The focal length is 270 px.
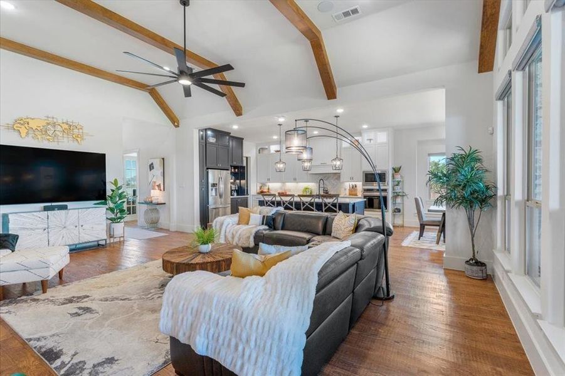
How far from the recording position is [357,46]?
4234 millimetres

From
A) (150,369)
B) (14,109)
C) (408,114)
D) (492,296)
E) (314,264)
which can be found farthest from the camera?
(408,114)

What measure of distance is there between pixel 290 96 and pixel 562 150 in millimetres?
4611

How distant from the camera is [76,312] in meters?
2.67

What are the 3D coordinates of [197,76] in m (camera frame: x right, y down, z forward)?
(-1.23, -1.60, 3.85)

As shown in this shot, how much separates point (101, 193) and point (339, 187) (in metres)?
6.71

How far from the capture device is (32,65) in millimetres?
4844

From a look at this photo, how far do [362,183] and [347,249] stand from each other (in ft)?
21.8

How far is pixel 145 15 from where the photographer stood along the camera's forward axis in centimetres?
389

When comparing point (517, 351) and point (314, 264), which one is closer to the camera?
point (314, 264)

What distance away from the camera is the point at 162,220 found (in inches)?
315

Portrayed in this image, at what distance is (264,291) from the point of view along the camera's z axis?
4.78ft

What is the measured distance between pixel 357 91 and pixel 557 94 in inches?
139

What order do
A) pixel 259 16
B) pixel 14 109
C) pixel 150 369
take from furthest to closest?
pixel 14 109, pixel 259 16, pixel 150 369

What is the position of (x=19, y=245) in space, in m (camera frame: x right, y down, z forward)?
(-4.34, 0.96, 4.42)

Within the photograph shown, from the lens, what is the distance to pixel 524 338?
2.08 meters

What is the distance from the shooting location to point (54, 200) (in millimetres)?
5020

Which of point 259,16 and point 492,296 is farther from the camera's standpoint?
point 259,16

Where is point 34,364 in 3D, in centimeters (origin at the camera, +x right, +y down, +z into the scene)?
(-177, 126, 191)

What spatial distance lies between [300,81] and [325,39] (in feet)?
3.33

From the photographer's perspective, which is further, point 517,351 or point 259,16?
point 259,16

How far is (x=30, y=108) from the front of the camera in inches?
190

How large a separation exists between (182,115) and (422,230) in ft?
21.9
